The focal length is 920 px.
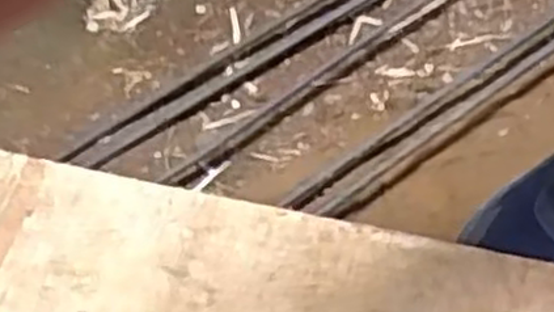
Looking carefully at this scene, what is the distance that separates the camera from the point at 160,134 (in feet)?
2.229

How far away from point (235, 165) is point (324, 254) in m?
0.132

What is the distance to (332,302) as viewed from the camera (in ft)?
1.797

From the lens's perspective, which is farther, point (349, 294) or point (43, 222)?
point (43, 222)

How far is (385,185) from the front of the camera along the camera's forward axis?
0.631 m

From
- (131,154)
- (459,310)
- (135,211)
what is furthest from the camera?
(131,154)

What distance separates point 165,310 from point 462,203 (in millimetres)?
210

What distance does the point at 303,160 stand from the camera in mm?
660

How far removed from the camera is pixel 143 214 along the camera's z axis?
0.611 metres

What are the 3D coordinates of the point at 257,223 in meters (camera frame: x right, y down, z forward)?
(-0.013, 0.043, 0.586)

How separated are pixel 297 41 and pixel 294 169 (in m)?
0.106

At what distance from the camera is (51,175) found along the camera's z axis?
0.647 m

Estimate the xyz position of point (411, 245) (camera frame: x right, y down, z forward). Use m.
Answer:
(0.081, 0.054, 0.549)

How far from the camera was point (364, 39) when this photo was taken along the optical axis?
70.1cm

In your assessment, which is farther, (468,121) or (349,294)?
(468,121)

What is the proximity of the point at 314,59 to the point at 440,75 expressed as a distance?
0.095m

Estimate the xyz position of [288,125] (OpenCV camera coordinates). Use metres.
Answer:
(0.009, -0.022, 0.681)

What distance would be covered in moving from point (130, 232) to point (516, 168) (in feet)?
0.872

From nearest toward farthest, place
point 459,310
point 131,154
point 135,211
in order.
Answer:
1. point 459,310
2. point 135,211
3. point 131,154

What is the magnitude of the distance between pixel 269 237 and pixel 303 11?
0.676 ft

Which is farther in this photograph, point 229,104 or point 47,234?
point 229,104

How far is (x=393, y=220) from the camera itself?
61.7 cm

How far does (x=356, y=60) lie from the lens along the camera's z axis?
0.697m
